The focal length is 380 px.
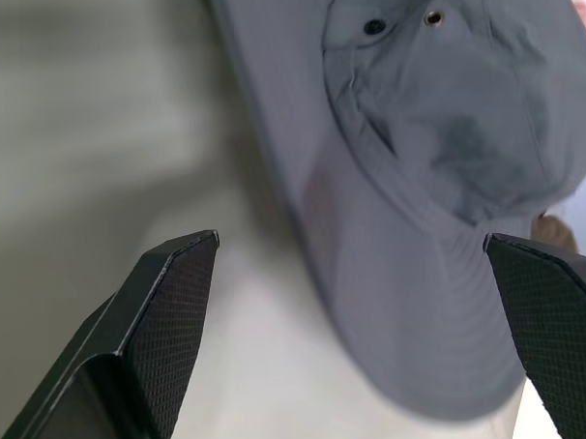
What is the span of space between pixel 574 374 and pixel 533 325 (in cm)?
1.3

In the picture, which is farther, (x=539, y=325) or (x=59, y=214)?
(x=59, y=214)

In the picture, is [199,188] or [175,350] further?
[199,188]

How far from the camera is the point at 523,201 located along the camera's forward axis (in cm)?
17.4

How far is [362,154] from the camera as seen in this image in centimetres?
14.9

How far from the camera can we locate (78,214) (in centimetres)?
11.1

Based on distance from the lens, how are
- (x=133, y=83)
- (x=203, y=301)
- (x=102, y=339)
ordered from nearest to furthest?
(x=102, y=339)
(x=203, y=301)
(x=133, y=83)

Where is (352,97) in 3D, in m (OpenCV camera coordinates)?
(0.025, -0.051, 0.158)

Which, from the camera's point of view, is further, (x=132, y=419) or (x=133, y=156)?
(x=133, y=156)

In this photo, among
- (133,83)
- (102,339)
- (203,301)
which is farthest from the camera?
(133,83)

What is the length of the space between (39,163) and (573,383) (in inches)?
5.38

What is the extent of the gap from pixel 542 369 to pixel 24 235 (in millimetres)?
129

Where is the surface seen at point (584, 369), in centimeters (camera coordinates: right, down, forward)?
(5.2, 2.7, 6.7)

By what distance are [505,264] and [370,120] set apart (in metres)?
0.087

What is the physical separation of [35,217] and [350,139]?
0.351ft

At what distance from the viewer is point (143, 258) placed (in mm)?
76

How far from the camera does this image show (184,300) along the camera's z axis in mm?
77

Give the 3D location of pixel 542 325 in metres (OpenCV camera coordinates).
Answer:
(0.051, 0.022, 0.077)

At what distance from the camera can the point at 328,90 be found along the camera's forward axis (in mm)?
156

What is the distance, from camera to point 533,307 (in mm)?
81

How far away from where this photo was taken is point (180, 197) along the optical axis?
132mm

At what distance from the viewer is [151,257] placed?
0.075 metres

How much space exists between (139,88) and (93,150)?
28 mm
